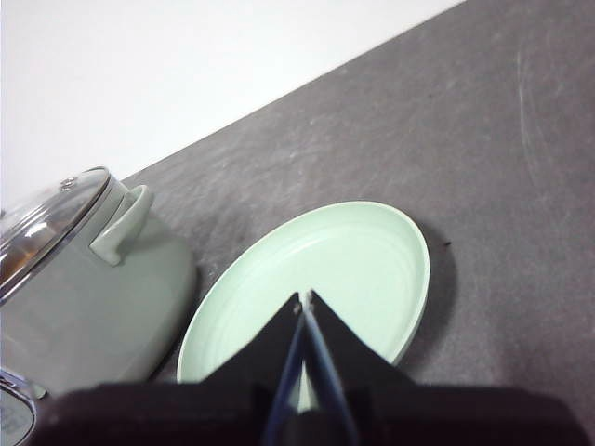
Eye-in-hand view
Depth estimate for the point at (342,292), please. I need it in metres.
0.309
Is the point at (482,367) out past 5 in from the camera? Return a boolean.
true
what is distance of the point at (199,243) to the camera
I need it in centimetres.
51.5
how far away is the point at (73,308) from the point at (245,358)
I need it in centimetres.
26.1
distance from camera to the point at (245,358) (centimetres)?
8.8
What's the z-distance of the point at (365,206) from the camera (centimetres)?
33.5
